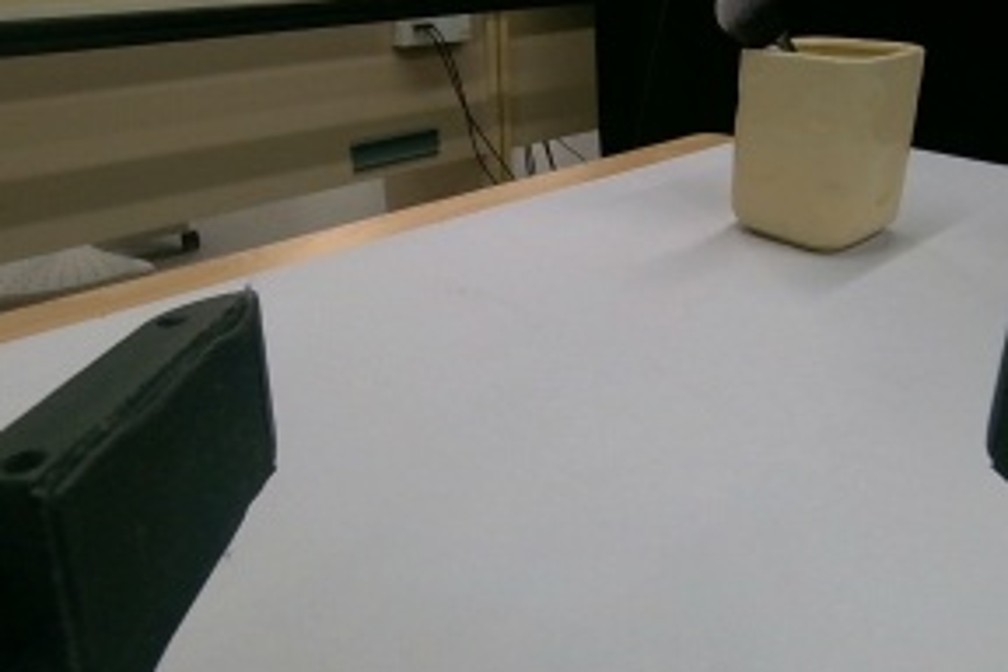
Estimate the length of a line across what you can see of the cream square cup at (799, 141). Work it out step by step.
Real size ~ 9.6 cm
Opposite edges: (738, 138), (909, 149)
Size in pixels = sqrt((909 - 738)**2 + (149 - 138)**2) = 171 px
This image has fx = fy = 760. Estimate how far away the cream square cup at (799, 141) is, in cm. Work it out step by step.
Distance = focal length * real size / size in pixels = 760 * 9.6 / 171 = 42.7 cm
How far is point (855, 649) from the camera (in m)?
0.193
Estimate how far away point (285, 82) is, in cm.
144.6
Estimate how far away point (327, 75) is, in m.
1.493
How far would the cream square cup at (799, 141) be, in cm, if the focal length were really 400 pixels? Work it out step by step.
Distance = focal length * real size / size in pixels = 400 * 9.6 / 171 = 22.5 cm
